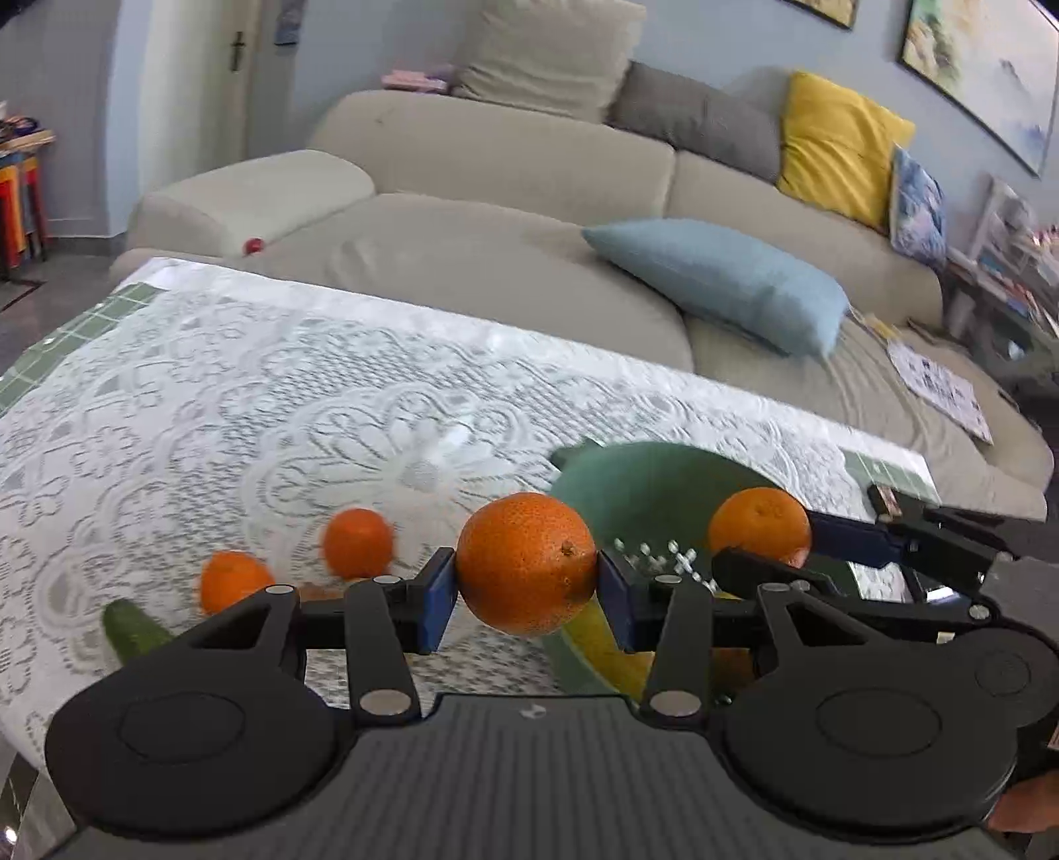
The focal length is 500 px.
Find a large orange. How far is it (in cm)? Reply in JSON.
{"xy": [527, 550], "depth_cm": 13.5}
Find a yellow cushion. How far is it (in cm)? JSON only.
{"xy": [840, 138], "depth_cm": 98.4}
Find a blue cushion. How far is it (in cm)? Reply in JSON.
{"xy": [711, 270], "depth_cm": 70.9}
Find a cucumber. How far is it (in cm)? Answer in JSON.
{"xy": [134, 634], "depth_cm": 17.1}
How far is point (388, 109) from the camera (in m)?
1.069
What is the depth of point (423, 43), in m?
1.077
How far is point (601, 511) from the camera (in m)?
0.302
